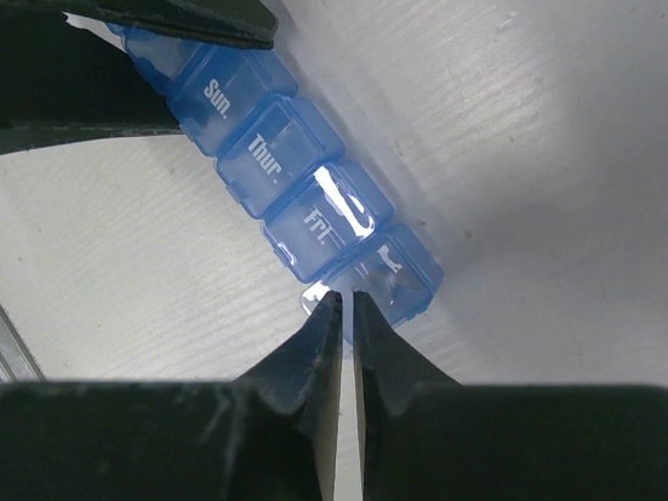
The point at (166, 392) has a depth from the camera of 0.035 metres.
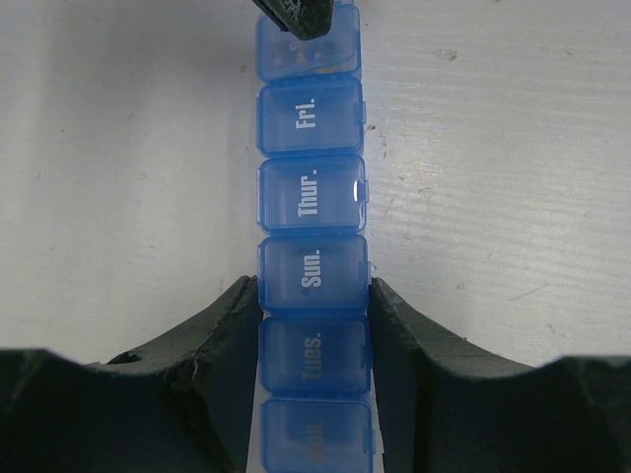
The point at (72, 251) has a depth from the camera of 0.177 metres.
